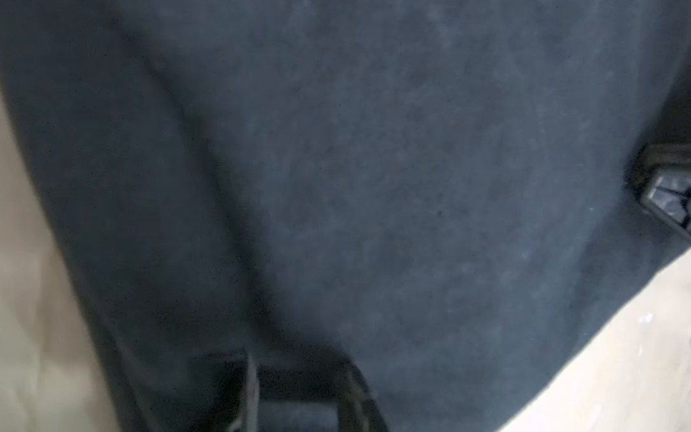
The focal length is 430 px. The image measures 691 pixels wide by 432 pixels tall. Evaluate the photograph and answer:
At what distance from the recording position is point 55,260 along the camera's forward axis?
73mm

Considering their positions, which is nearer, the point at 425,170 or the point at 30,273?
the point at 30,273

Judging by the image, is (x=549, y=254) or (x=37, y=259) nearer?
(x=37, y=259)

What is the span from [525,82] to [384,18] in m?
0.046

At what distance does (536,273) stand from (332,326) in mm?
72

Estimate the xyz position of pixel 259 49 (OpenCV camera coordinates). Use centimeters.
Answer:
(-1.5, -2.6, 6.8)

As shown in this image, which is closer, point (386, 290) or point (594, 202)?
point (386, 290)

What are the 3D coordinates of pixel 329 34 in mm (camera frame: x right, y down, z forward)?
(-3, -31, 73)

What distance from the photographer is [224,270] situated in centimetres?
8.7

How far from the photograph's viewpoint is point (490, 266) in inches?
4.82

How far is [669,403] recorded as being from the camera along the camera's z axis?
0.950 ft

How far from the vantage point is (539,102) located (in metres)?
0.112

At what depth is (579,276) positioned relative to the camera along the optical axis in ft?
0.547

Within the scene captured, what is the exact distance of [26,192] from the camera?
0.067 m

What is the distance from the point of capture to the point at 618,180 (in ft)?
0.522

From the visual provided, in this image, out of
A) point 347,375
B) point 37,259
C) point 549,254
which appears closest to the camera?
point 37,259

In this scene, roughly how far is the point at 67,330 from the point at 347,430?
0.054 metres

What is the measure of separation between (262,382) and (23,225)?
2.33 inches

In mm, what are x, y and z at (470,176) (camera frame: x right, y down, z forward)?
(29, -10, 105)

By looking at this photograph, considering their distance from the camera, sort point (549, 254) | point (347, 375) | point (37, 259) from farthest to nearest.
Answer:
point (549, 254), point (347, 375), point (37, 259)

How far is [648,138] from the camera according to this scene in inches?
6.36
